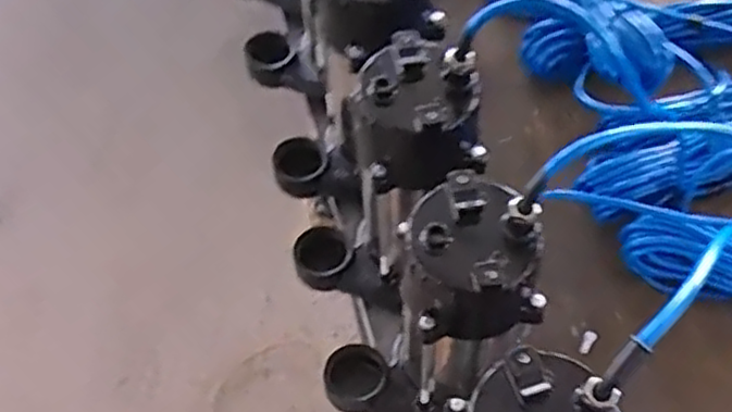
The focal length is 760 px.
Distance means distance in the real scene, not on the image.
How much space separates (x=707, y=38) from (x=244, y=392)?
1048 mm

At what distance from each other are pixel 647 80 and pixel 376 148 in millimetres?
341

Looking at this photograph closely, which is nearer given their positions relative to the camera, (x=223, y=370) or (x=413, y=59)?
(x=413, y=59)

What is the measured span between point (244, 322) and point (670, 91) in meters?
1.06

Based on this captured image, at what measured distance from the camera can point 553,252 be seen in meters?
0.71

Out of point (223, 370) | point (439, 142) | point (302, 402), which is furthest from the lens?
point (223, 370)

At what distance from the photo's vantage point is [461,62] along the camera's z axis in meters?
0.53

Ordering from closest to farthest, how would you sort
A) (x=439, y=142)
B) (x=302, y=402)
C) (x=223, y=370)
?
(x=439, y=142)
(x=302, y=402)
(x=223, y=370)

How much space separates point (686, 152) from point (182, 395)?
1218 mm

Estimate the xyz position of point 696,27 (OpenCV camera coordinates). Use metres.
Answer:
(0.368, -0.196, 0.842)

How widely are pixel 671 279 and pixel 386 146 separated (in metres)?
0.32

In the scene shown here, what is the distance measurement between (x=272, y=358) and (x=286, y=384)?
0.225 ft

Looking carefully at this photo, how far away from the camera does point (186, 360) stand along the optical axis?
5.233 feet

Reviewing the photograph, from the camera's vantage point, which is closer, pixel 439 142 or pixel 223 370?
pixel 439 142

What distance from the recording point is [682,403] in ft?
2.20

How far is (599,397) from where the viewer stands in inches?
15.29

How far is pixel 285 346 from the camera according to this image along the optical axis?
151.1 cm

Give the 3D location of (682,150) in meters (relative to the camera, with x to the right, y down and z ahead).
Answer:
(0.299, -0.052, 0.704)

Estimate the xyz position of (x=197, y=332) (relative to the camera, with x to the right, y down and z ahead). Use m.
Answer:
(-0.349, 0.268, 1.600)

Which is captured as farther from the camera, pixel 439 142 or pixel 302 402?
pixel 302 402

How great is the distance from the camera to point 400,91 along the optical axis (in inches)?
21.28

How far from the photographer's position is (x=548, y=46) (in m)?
0.83

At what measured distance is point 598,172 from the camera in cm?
71.0
